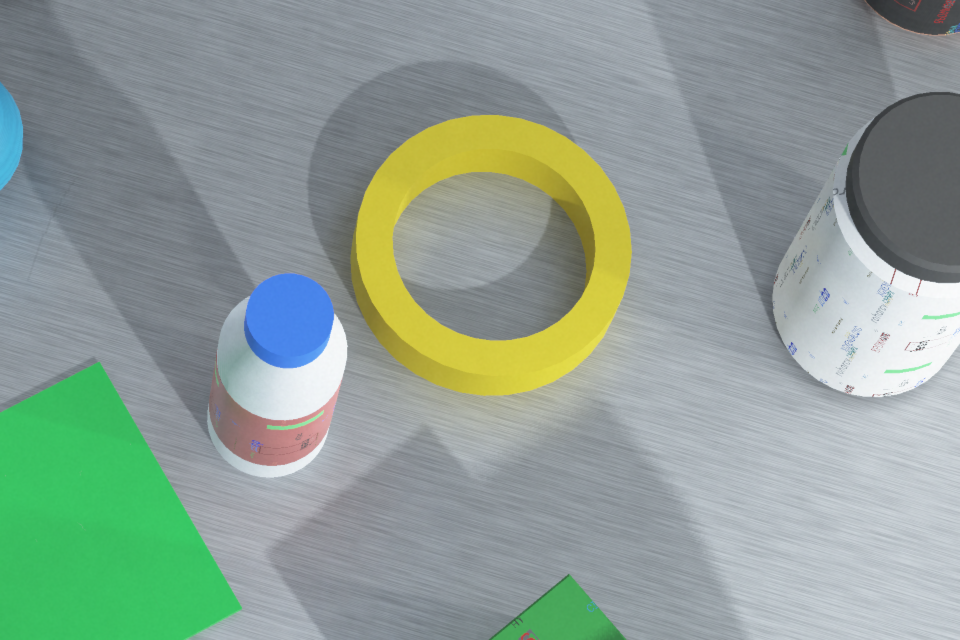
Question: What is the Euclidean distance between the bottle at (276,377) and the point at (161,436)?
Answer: 0.10 m.

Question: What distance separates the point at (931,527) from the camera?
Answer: 1.42 m.

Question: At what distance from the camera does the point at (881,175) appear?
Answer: 1.31 m.

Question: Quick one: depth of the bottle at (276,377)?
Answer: 1.30 m.

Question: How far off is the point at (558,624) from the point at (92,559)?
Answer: 0.18 m.

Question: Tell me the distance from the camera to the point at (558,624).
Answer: 1.32 m.

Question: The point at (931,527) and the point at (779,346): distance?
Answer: 0.09 m.

